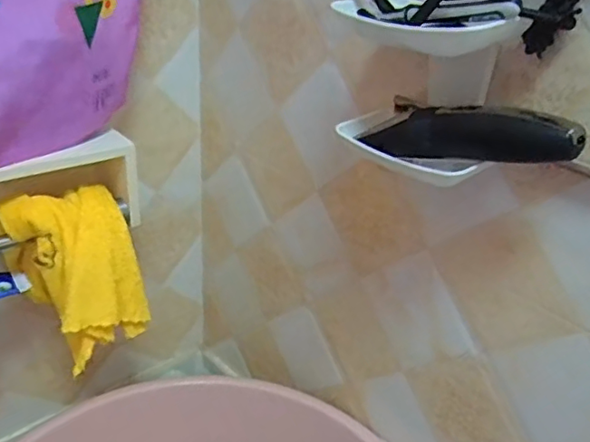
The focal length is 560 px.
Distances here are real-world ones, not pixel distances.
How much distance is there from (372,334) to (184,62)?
0.411 meters

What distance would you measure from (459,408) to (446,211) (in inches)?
7.91

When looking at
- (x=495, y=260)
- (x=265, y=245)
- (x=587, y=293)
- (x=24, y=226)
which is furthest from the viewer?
(x=265, y=245)

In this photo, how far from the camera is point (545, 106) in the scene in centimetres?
40.8

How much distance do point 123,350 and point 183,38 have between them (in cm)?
44.9

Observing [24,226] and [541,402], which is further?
[24,226]

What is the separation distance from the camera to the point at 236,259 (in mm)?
785

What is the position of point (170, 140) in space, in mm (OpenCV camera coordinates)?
(-165, -107, 755)

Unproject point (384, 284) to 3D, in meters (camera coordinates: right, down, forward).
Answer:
(0.093, 0.066, 0.582)

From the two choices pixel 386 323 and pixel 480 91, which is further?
pixel 386 323

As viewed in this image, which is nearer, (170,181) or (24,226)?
(24,226)

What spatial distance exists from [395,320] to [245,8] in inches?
14.90

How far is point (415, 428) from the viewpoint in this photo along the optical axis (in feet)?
1.978

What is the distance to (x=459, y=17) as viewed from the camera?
362mm

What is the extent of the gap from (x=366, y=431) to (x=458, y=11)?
46.9 cm

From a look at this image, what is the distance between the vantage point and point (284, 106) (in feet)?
2.052

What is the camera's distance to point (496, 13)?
34.5cm

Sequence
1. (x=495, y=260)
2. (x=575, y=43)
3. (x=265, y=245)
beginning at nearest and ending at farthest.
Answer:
(x=575, y=43) → (x=495, y=260) → (x=265, y=245)

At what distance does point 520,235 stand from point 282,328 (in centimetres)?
38.5

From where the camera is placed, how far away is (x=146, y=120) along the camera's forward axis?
2.361ft

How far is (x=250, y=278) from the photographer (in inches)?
30.33

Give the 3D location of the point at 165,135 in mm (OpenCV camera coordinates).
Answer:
(-171, -113, 746)

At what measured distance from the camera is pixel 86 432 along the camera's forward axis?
655 mm
